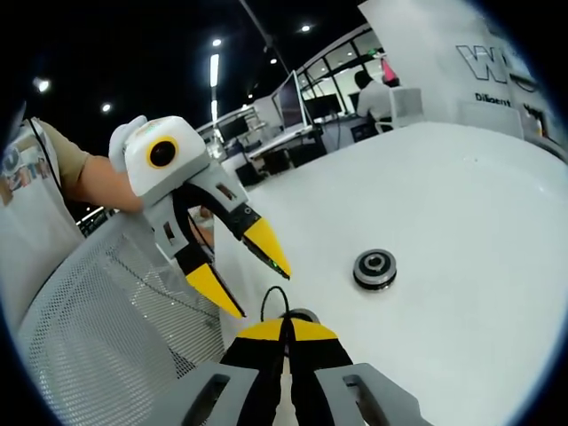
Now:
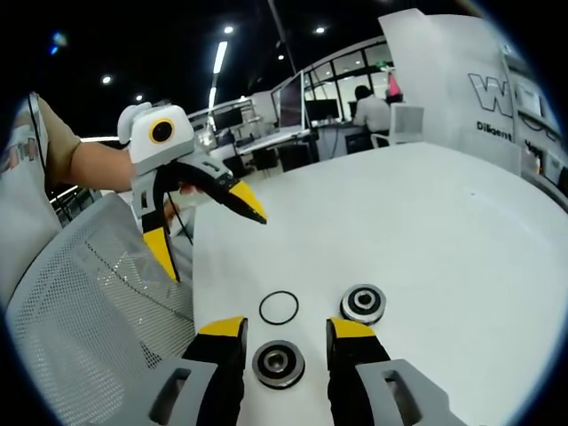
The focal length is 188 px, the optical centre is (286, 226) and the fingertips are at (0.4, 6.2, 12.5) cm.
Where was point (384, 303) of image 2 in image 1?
[394, 263]
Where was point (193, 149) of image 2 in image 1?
[206, 164]
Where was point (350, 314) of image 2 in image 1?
[362, 277]
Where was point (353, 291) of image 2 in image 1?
[363, 257]
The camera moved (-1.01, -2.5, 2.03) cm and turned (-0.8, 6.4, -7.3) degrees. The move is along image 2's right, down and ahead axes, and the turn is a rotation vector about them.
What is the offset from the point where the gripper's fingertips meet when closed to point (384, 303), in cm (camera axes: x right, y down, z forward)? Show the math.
Same point in image 1: (394, 263)
Lens distortion: too large to triangulate
Estimated depth: about 14.3 cm
Right of the camera: about 8.9 cm
Down from the camera: about 6.9 cm
Offset = (right, down, depth) - fingertips = (8.9, 6.9, 14.3) - (0.4, 6.2, 12.5) = (8.5, 0.7, 1.8) cm
Would the fingertips close on that exact spot? no
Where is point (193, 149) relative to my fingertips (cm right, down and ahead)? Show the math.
Same point in image 1: (206, 164)
Lens distortion: too large to triangulate
Estimated depth: about 18.8 cm
Right of the camera: about -10.9 cm
Down from the camera: about -9.0 cm
Offset = (right, down, depth) - fingertips = (-10.9, -9.0, 18.8) - (0.4, 6.2, 12.5) = (-11.3, -15.2, 6.3) cm
Would the fingertips close on that exact spot? no
